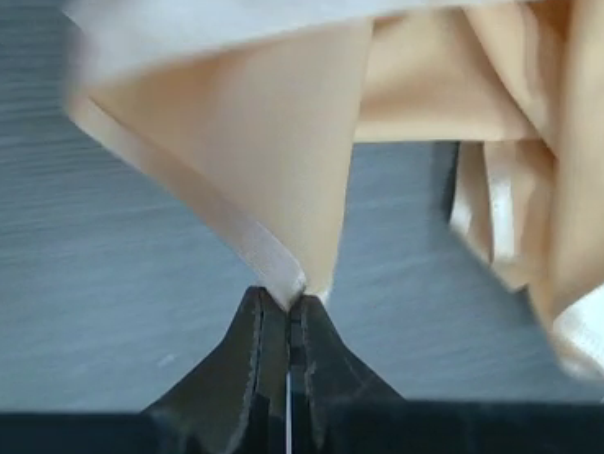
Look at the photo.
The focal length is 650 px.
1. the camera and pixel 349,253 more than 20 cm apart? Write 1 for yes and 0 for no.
1
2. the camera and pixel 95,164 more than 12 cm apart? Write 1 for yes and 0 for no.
1
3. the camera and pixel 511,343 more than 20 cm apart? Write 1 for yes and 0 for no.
1
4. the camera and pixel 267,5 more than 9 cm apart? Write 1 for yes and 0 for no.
1
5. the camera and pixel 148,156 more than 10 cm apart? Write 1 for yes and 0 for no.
1
